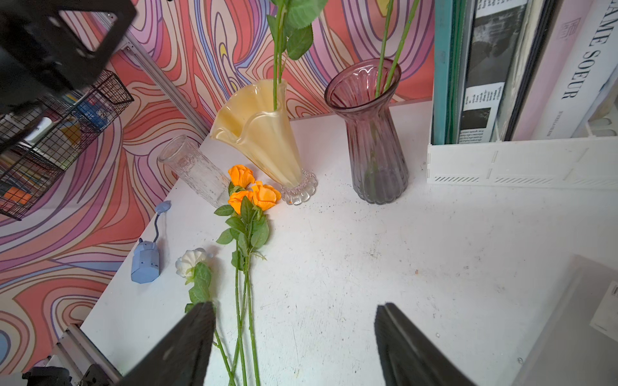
Please report the distance between the lens and pixel (311,363).
about 32.5 centimetres
Please report the distance between the lens and pixel (285,277).
about 42.0 centimetres
Please report the distance between the lens and pixel (321,138).
about 60.3 centimetres
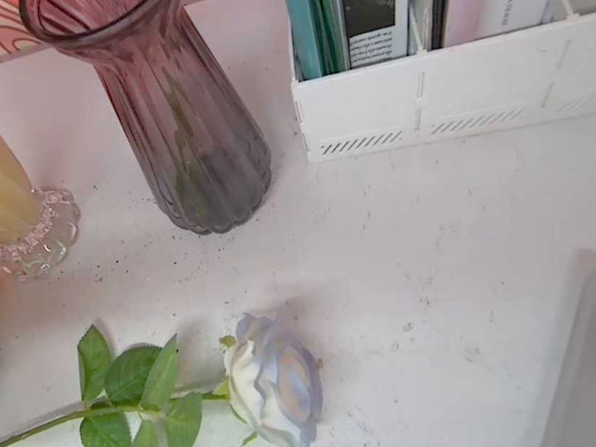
Please report the distance between the lens and pixel (506,280).
about 36.3 centimetres
Please report the distance between the lens and pixel (4,201).
about 34.7 centimetres
Please report the distance between the lens and pixel (115,295).
about 39.8 centimetres
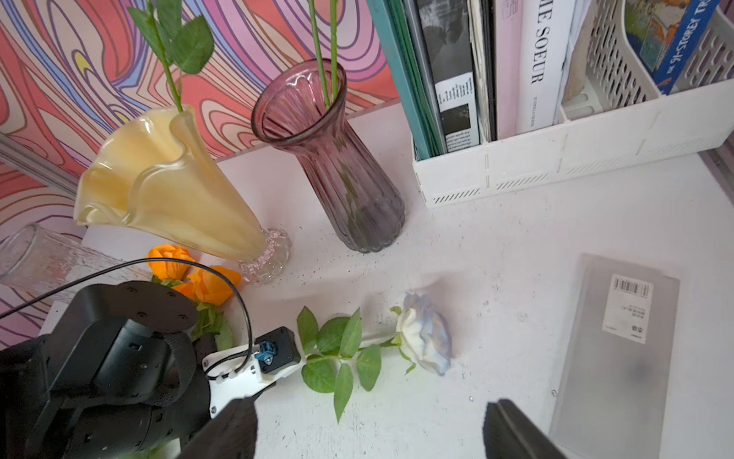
Please report the distance between the lens and pixel (339,448).
about 33.5 centimetres
Please report the distance between the lens and pixel (105,379).
about 20.6 centimetres
Please report the distance between the lens and pixel (39,249).
about 39.4 centimetres
